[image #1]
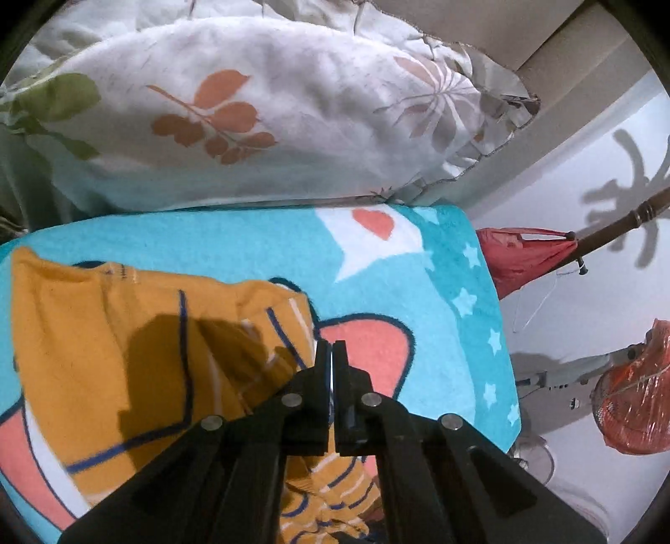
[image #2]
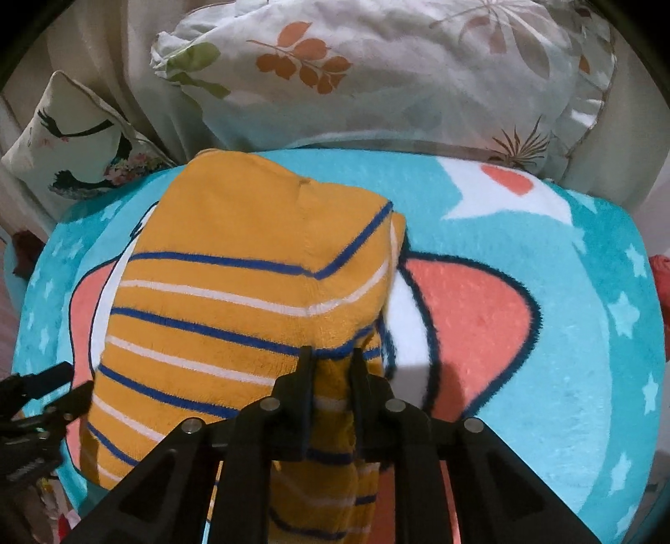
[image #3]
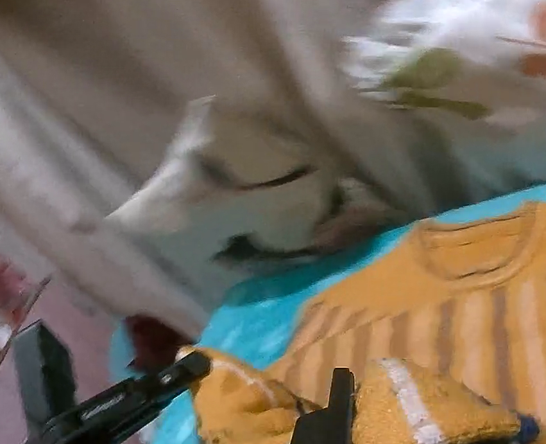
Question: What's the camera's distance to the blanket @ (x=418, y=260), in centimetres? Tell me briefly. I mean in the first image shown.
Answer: Looks like 32.7 centimetres.

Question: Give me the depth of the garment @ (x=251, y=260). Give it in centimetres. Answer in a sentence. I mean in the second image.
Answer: I'd say 14.5 centimetres.

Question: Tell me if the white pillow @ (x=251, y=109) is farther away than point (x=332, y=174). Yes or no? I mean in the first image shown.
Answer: No.

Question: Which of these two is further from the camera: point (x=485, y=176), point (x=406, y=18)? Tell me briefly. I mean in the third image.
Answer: Point (x=485, y=176), by depth.

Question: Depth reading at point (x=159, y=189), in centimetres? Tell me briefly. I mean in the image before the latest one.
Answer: 27.9 centimetres or so.

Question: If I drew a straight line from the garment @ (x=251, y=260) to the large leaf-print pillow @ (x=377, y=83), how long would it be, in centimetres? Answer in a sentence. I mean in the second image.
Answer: I get 17.8 centimetres.

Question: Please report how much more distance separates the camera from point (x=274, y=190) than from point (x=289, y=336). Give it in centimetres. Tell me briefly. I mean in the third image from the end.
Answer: By about 3.7 centimetres.

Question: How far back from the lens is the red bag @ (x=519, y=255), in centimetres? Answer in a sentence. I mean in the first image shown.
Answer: That's 52.2 centimetres.

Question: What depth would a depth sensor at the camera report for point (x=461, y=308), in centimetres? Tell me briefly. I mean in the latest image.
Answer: Roughly 25.6 centimetres.

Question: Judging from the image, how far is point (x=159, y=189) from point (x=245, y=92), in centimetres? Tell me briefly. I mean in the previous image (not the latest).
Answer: About 18.6 centimetres.

